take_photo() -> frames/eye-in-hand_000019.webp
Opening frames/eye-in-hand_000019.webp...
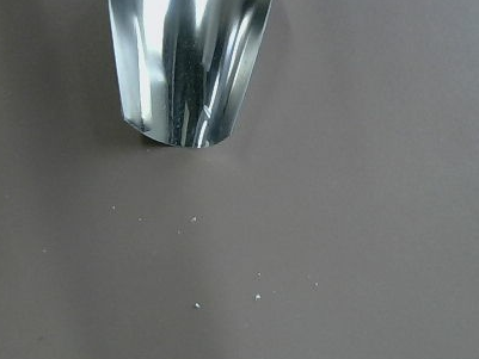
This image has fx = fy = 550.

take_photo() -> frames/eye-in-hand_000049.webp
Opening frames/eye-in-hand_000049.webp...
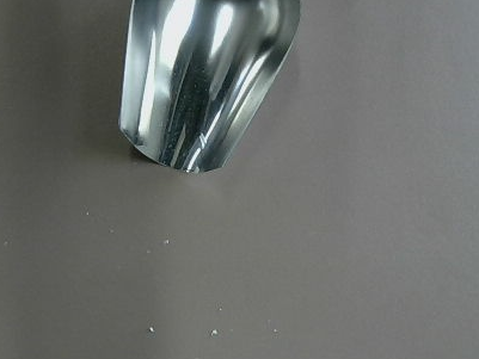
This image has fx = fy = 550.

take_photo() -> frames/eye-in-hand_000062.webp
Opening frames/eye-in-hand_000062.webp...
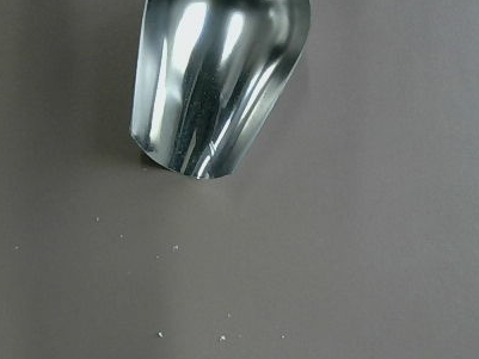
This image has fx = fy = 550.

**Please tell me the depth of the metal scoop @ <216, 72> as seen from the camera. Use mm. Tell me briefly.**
The depth is 332 mm.

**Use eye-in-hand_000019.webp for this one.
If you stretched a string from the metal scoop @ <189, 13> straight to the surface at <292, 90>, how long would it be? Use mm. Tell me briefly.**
My estimate is 78 mm.

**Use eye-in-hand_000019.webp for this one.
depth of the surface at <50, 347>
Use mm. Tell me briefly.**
I'd say 368 mm.

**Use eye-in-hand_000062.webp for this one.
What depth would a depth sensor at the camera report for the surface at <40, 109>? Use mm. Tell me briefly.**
Looks like 358 mm.

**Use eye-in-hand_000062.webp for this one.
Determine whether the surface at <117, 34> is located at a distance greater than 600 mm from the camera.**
no

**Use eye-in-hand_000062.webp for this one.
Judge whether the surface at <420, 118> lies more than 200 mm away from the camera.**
yes

